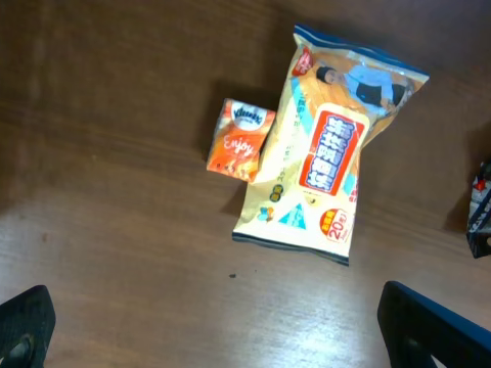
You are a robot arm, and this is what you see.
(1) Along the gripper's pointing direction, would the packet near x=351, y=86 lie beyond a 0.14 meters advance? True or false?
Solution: True.
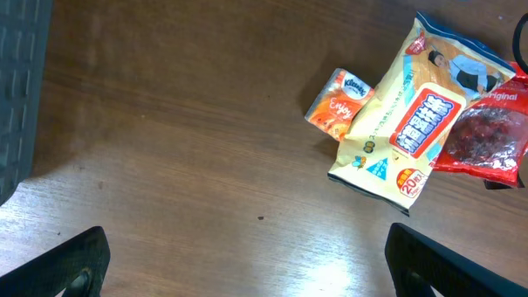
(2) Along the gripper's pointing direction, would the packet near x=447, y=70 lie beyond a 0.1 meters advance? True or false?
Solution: True.
